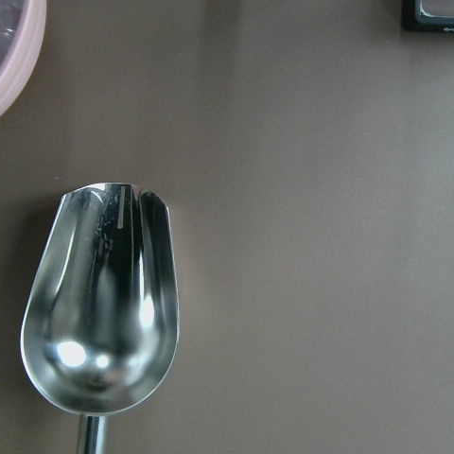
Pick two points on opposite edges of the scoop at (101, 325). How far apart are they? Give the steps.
Physical span ≈ 15.2 cm
Edge pixels: (77, 413), (140, 188)
Apparent span = √((140 − 77)² + (413 − 188)²) = 234 px
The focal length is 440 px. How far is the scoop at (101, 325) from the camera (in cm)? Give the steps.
Distance = focal length × physical span ÷ apparent span = 440 × 15.2 ÷ 234 = 28.6 cm
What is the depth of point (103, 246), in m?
0.293
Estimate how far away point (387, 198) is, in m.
0.326
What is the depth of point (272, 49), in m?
0.313
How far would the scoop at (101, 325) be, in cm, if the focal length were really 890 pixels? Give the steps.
Distance = focal length × physical span ÷ apparent span = 890 × 15.2 ÷ 234 = 57.8 cm
